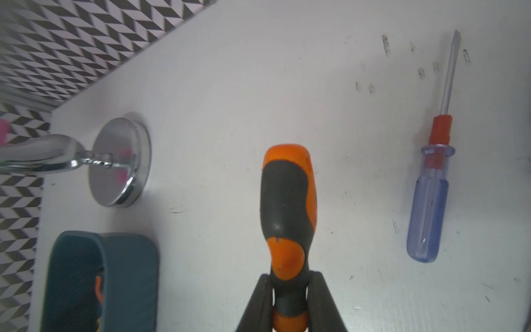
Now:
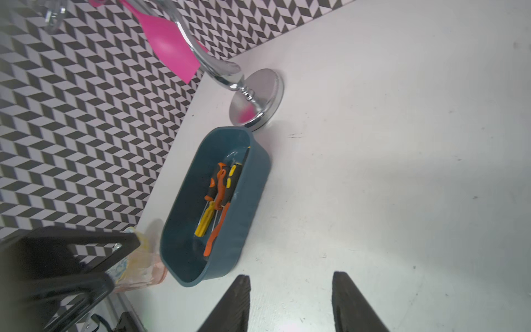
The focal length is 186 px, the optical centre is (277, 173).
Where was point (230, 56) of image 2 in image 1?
[79, 87]
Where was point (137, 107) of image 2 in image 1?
out of view
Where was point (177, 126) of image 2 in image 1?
[42, 198]
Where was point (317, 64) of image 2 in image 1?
[180, 105]
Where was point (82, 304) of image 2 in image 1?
out of view
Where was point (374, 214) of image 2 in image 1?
hidden
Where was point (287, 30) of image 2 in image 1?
[140, 48]
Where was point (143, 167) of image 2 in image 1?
[4, 275]
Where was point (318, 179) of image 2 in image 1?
[208, 270]
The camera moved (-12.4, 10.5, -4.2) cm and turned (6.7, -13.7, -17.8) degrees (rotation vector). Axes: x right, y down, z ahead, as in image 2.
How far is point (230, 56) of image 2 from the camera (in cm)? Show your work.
Match in image 1: (79, 87)
Lens distortion: small, but non-square pixels can throw off triangulation
Depth ≈ 59.7 cm
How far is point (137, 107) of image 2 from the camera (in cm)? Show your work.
Match in image 1: out of view, so can't triangulate
Depth ≈ 55.1 cm
